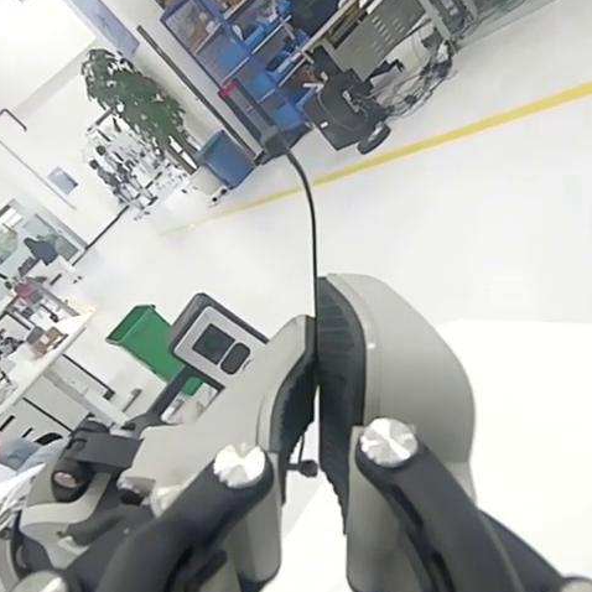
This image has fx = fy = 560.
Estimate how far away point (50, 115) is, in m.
6.044
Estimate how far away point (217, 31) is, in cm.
456.3
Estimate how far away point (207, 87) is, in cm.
490.4
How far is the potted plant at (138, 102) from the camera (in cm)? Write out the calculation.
Physical size ≈ 115.9 cm
Opposite edges: (85, 60), (184, 139)
Apparent size = √((184 − 85)² + (139 − 60)²) = 127 px
Depth = focal length × physical size ÷ apparent size = 560 × 115.9 ÷ 127 = 511.1 cm
